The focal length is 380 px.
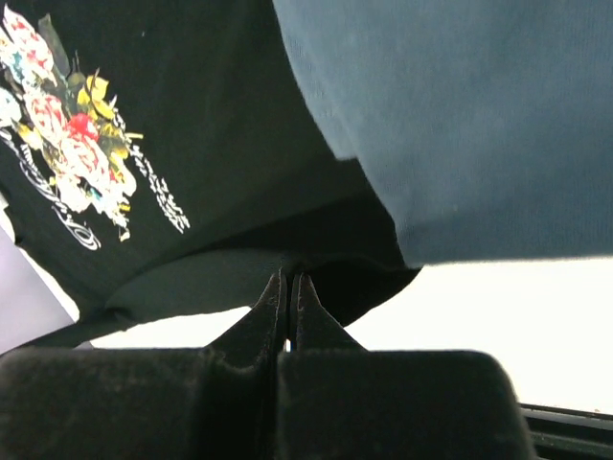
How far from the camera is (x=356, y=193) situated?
0.704ft

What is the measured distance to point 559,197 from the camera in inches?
3.43

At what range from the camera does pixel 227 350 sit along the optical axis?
0.250ft

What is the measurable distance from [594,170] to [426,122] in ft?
0.124

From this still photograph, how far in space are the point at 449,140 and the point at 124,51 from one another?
254 millimetres

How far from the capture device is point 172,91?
0.252 metres

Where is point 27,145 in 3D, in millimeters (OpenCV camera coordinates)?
(-326, -100, 429)

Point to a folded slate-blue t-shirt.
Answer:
[460,125]

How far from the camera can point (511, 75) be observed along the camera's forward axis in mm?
80

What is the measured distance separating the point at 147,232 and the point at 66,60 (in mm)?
161

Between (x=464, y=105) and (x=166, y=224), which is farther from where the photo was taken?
(x=166, y=224)

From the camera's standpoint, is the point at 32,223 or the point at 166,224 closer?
the point at 166,224

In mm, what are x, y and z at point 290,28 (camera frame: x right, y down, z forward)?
(-5, -56, 103)

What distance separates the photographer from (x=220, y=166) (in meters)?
0.264

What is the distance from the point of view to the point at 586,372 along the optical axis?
7.68 inches

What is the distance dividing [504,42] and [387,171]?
43 mm

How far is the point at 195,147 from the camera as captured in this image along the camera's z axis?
26.7 centimetres

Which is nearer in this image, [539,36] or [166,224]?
[539,36]
